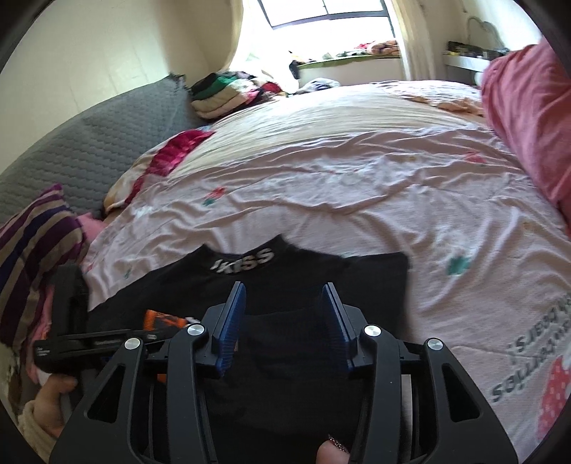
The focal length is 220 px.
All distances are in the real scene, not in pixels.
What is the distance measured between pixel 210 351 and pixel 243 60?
247.0 centimetres

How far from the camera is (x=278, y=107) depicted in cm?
113.9

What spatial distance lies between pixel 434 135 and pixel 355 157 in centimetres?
21.1

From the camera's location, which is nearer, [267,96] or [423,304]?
[423,304]

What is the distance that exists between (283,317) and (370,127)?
1.825 feet

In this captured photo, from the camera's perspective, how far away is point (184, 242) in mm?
391

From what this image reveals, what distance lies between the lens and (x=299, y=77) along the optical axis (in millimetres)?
2120

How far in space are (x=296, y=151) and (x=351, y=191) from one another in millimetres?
220

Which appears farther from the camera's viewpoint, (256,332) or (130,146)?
(130,146)

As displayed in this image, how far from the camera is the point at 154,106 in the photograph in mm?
1163

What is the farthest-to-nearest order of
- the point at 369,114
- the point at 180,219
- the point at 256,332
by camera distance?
1. the point at 369,114
2. the point at 180,219
3. the point at 256,332

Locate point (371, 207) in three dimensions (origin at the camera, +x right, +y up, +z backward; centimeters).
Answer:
(12.9, 3.8, -30.3)

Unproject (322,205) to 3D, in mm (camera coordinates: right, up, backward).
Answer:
(60, 44, -333)

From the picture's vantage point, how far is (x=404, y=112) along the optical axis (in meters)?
0.579

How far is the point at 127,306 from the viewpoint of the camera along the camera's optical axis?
11.54 inches

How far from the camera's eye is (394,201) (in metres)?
0.295

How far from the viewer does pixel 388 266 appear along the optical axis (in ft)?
0.707
